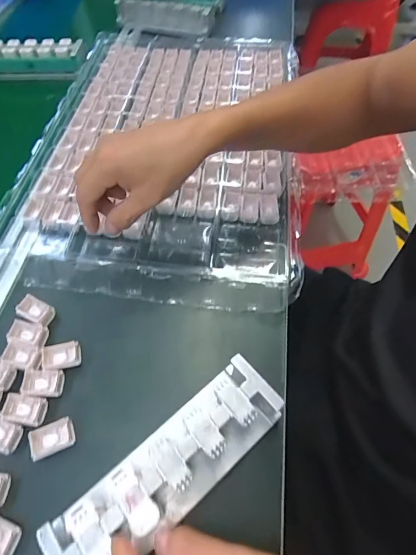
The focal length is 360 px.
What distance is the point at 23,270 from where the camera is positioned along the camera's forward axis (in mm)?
386

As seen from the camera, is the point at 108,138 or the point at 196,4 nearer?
the point at 108,138

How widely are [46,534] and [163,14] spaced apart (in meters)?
0.794

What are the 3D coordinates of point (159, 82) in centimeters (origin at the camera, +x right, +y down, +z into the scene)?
(-7.9, -31.9, 56.5)

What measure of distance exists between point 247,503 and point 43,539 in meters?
0.154

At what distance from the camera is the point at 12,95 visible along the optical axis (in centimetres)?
64.6

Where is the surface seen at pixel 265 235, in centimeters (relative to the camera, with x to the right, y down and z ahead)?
(6.8, -5.1, 43.9)

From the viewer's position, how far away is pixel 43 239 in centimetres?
41.3

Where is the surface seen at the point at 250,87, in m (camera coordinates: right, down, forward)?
(0.067, -0.301, 0.561)

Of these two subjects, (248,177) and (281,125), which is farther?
(248,177)

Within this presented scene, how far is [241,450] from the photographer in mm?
306

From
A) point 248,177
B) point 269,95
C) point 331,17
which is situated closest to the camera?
point 269,95

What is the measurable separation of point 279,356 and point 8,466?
25.9 cm

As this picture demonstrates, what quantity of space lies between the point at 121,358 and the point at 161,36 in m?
0.602

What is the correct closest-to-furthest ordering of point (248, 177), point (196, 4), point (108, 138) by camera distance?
point (108, 138) → point (248, 177) → point (196, 4)

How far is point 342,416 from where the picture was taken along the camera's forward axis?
1.384 feet

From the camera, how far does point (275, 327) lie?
0.376 metres

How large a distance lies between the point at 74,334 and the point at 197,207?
0.670ft

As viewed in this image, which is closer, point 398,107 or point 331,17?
point 398,107

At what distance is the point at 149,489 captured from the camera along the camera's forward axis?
26.2 centimetres

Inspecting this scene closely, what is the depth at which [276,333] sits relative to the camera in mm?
374

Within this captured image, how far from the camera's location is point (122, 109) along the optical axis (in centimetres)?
52.4

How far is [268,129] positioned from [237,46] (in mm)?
371
